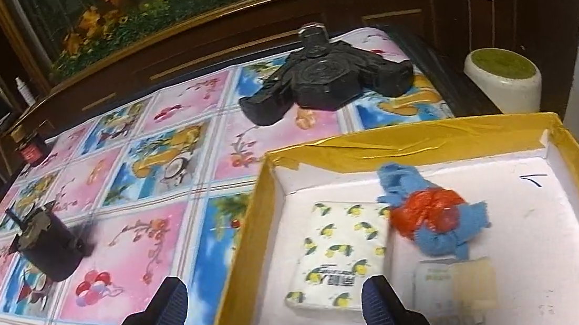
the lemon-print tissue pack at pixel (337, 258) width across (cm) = 5
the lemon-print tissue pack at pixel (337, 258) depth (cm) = 18
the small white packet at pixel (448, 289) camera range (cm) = 15
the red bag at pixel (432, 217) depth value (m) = 0.17
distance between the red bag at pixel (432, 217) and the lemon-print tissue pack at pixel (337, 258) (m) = 0.06
